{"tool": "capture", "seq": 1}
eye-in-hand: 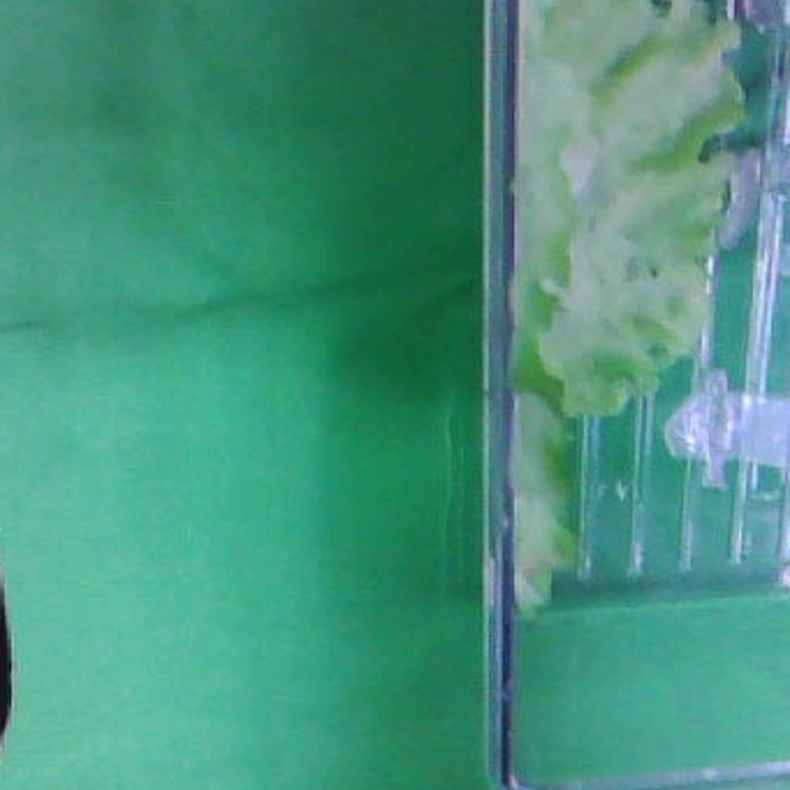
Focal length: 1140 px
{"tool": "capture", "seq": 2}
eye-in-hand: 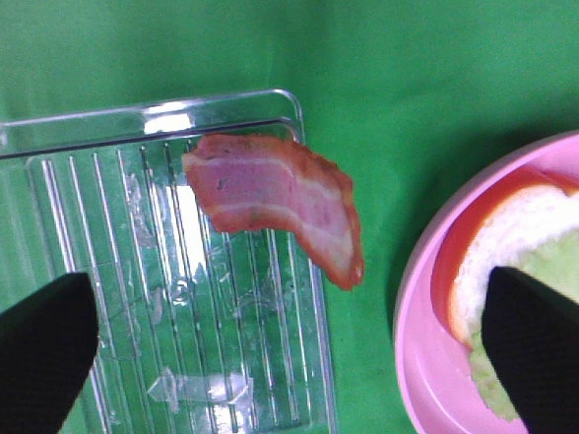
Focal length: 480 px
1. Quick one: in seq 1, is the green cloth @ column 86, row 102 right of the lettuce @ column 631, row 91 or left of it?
left
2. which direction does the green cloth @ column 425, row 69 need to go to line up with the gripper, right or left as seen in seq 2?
left
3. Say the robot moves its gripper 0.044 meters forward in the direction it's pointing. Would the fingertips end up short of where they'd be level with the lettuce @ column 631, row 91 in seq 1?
yes
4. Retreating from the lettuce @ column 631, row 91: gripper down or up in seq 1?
down
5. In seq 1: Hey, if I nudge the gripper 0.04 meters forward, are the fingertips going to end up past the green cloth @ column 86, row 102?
no
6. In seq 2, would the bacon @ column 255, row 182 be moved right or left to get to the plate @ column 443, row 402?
right
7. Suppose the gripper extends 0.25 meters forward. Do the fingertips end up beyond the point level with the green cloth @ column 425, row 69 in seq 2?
yes
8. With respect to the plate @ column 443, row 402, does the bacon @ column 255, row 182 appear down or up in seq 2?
up
